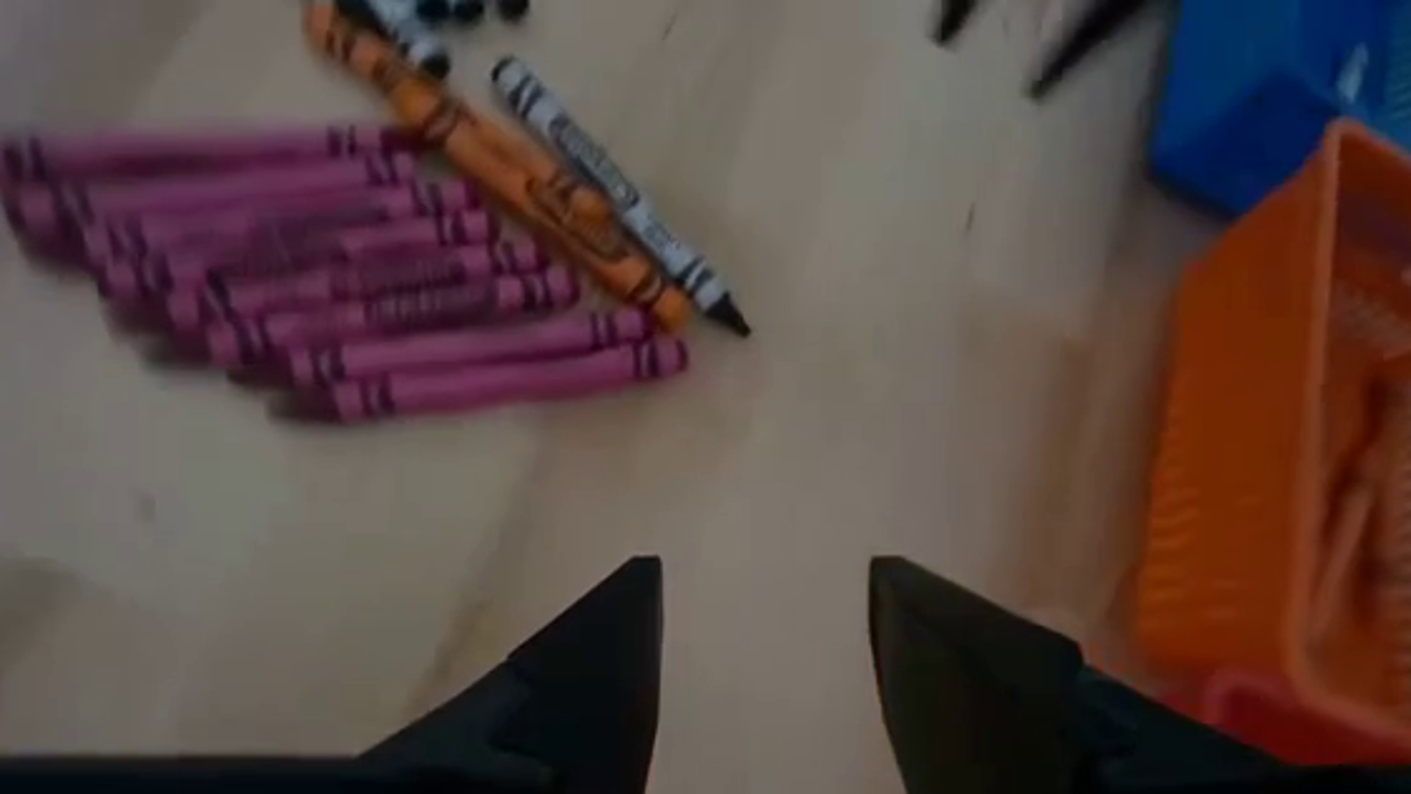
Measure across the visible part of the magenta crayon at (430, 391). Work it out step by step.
Real size ≈ 9.2 cm
Endpoints: (275, 412), (686, 358)
Size in the image = sqrt((686 - 275)^2 + (412 - 358)^2) = 415 px
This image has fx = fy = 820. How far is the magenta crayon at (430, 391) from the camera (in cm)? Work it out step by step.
Distance from the camera = focal length * real size / size in the image = 820 * 9.2 / 415 = 18.2 cm
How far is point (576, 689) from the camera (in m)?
0.069
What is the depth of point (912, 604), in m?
0.092
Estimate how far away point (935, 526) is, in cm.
21.6
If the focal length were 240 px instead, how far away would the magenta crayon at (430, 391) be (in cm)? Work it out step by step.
Distance from the camera = focal length * real size / size in the image = 240 * 9.2 / 415 = 5.3 cm
